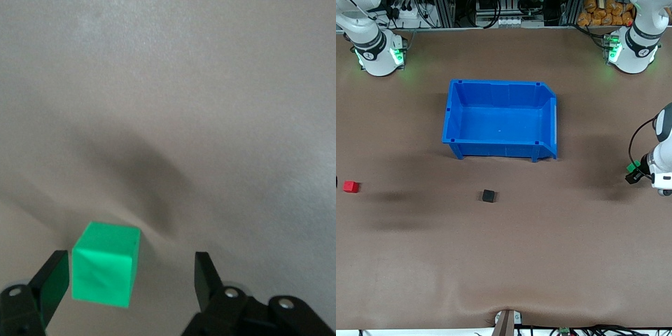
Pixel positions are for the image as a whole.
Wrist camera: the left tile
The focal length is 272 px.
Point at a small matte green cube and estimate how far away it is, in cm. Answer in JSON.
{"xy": [106, 264], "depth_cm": 14.2}
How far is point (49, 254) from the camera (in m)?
0.181
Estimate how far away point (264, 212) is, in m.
0.157
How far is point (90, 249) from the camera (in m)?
0.144
